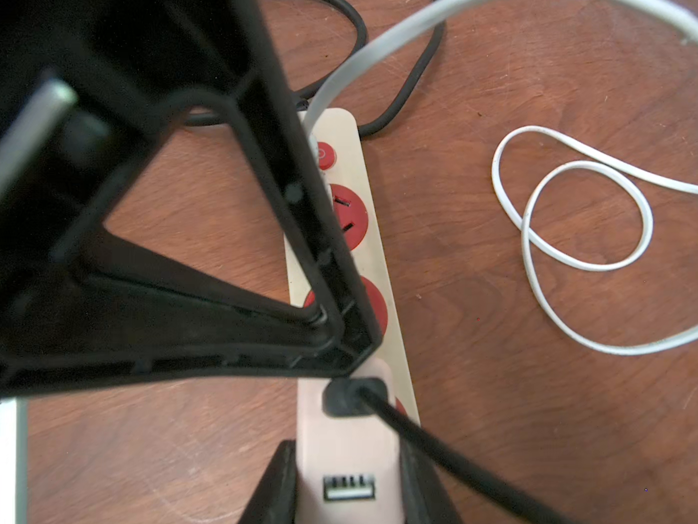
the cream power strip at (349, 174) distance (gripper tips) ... 116mm
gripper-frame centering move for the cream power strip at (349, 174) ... 3mm left; 54mm up
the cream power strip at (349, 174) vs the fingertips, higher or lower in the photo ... higher
